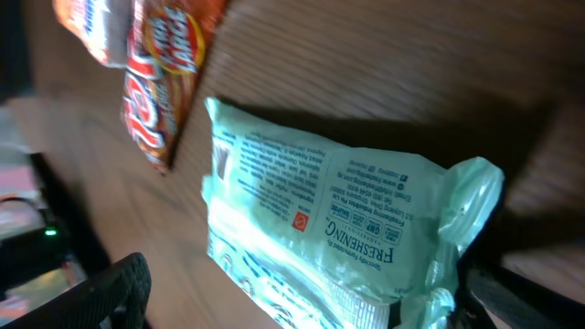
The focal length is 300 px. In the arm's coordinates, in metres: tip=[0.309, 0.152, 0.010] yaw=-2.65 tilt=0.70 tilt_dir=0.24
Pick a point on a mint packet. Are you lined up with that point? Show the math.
Mint packet: pixel (345, 224)
Where the gripper would land if lowered vertically: (296, 266)
Gap right in the picture ≈ 0.014 m
Gap up in the picture ≈ 0.018 m
Picture right, in the arm's axes = (cos(yaw), sin(yaw)) = (cos(-2.65), sin(-2.65)) = (-0.882, -0.472)
Picture up, in the arm's axes = (-sin(yaw), cos(yaw)) = (0.472, -0.882)
Move = gap right * picture right + gap up * picture up = 0.014 * (-0.882, -0.472) + 0.018 * (0.472, -0.882) = (-0.004, -0.022) m
Goal = tip + move = (0.309, 0.152) + (-0.004, -0.022) = (0.305, 0.130) m
Distance to move = sqrt((-0.004)^2 + (-0.022)^2) = 0.022 m
Lined up (within 0.02 m)? 0.022 >= 0.02, so no
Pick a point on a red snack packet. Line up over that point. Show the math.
Red snack packet: pixel (174, 24)
Where the gripper would land if lowered vertically: (296, 266)
Gap right in the picture ≈ -0.080 m
Gap up in the picture ≈ 0.084 m
Picture right, in the arm's axes = (cos(yaw), sin(yaw)) = (cos(-2.65), sin(-2.65)) = (-0.882, -0.472)
Picture up, in the arm's axes = (-sin(yaw), cos(yaw)) = (0.472, -0.882)
Move = gap right * picture right + gap up * picture up = -0.080 * (-0.882, -0.472) + 0.084 * (0.472, -0.882) = (0.110, -0.036) m
Goal = tip + move = (0.309, 0.152) + (0.110, -0.036) = (0.419, 0.116) m
Distance to move = sqrt(0.110^2 + (-0.036)^2) = 0.116 m
Already lined up (within 0.02 m)? 0.116 >= 0.02, so no
